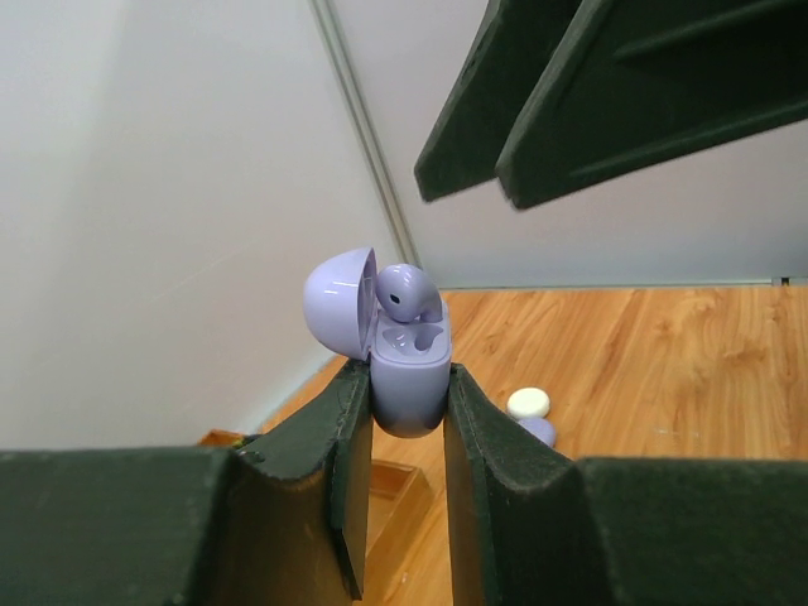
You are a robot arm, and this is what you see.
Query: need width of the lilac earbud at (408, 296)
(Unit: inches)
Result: 0.7 inches
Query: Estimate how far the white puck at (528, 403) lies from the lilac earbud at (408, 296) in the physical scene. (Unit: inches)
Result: 18.3 inches
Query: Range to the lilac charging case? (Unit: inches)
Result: 4.7 inches
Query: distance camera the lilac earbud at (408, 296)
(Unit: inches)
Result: 5.2 inches
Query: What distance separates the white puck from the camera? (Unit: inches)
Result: 22.2 inches
